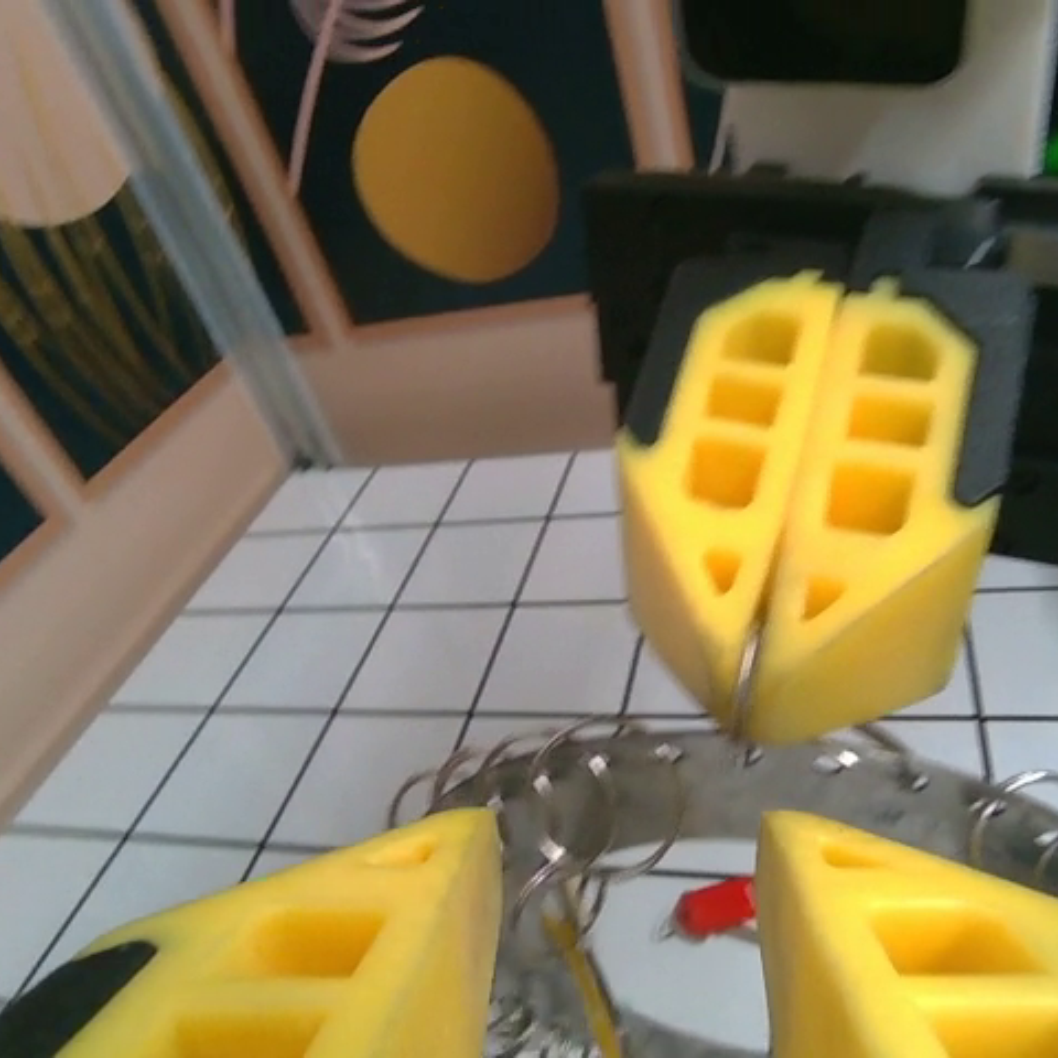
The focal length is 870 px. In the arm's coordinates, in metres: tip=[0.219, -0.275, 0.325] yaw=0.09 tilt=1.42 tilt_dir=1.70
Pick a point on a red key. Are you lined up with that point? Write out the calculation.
Red key: pixel (715, 909)
Going straight down, the gripper lands: below the picture
Offset right in the picture ≈ -0.025 m
Offset up in the picture ≈ 0.175 m
Picture right, in the arm's axes = (cos(yaw), sin(yaw)) = (cos(0.09), sin(0.09)) = (0.996, 0.090)
Picture up, in the arm's axes = (-sin(yaw), cos(yaw)) = (-0.090, 0.996)
Move = offset right × picture right + offset up × picture up = -0.025 × (0.996, 0.090) + 0.175 × (-0.090, 0.996) = (-0.041, 0.172) m
New position = tip + move = (0.219, -0.275) + (-0.041, 0.172) = (0.178, -0.103) m
Length of the move = √((-0.041)² + 0.172²) = 0.177 m
Lined up (within 0.02 m)? 0.177 ≥ 0.02, so no
